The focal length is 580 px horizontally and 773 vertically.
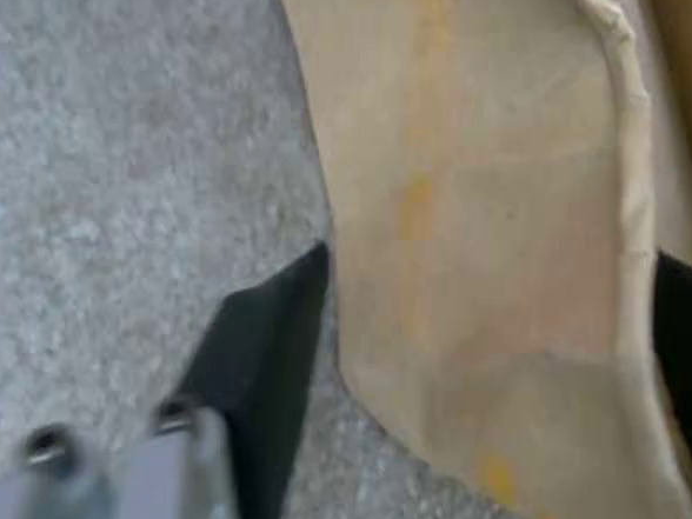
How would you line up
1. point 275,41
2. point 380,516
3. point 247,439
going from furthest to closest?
1. point 275,41
2. point 380,516
3. point 247,439

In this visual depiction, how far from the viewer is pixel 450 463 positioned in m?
0.121

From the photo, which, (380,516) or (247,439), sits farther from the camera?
(380,516)

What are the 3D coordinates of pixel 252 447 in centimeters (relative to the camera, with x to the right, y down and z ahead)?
(-1.4, 2.1, 9.0)

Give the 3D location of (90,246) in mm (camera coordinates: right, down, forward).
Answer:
(-55, -2, 135)

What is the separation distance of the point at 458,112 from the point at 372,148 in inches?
0.92

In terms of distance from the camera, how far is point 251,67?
0.492ft

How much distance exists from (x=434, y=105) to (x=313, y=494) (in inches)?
2.73

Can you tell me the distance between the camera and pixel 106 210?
0.138 m

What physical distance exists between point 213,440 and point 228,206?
63 mm

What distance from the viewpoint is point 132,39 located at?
0.149m

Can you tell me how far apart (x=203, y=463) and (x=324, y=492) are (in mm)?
48

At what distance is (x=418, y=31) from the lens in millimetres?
131

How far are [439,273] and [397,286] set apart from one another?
11mm

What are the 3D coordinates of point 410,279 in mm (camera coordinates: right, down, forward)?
(15, 3, 128)

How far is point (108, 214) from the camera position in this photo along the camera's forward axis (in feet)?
0.452

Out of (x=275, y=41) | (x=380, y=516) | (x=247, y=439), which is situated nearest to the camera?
(x=247, y=439)

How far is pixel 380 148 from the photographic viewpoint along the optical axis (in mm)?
137

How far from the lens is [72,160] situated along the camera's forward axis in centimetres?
14.0

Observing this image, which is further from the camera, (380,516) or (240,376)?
(380,516)

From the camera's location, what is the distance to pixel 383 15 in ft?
0.446

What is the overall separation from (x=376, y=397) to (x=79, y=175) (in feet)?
0.250

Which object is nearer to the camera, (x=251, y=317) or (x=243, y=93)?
(x=251, y=317)
